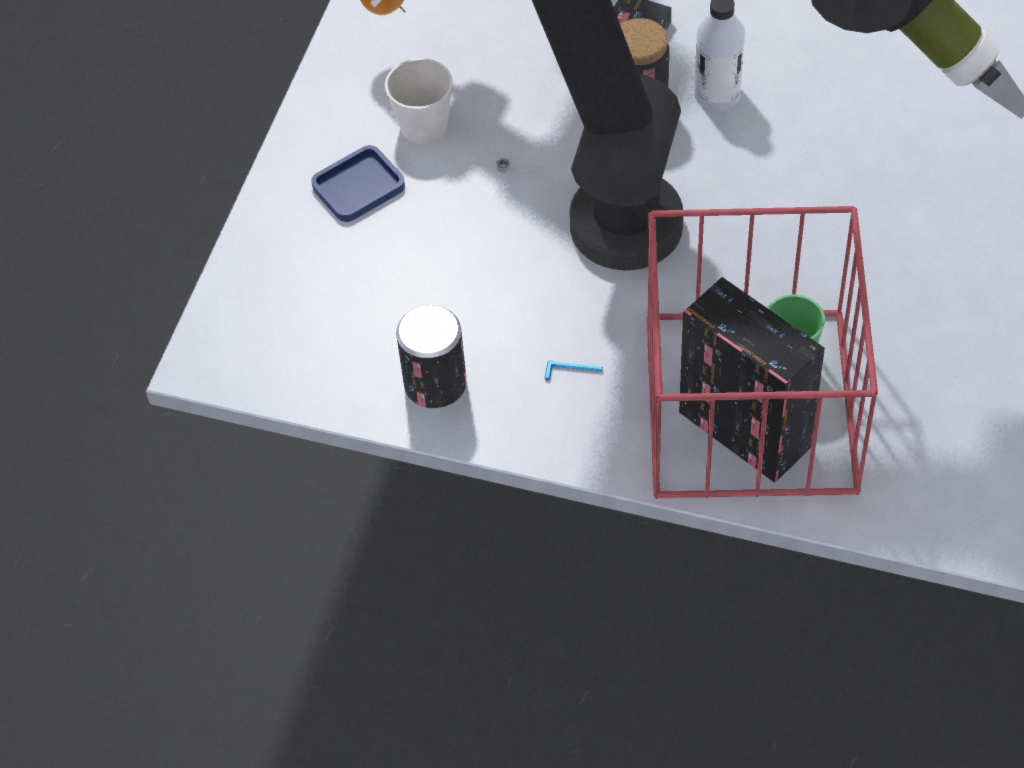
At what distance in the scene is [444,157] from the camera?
2.671 metres

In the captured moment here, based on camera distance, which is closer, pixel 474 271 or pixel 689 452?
pixel 689 452

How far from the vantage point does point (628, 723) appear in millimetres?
2995

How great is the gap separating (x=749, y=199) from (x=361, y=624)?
92.2cm

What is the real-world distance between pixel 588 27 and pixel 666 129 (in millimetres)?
204

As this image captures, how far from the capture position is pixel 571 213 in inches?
101.06

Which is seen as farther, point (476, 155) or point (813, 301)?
point (476, 155)

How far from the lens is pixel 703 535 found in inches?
124.64

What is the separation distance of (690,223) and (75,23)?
166.9 cm

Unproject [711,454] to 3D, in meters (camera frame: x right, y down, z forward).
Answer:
(0.217, 0.077, 2.295)

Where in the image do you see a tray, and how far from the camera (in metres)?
(358, 183), 2.648 metres

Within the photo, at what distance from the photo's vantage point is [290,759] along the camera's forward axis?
298.6 cm

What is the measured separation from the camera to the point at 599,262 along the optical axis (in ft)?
8.374

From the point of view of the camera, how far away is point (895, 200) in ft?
8.528

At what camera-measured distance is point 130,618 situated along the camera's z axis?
3.127m

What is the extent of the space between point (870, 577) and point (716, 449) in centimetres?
79.8

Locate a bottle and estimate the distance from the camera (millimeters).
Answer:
[719, 57], 2615 millimeters

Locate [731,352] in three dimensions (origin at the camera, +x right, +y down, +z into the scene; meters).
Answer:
(0.235, -0.034, 2.253)
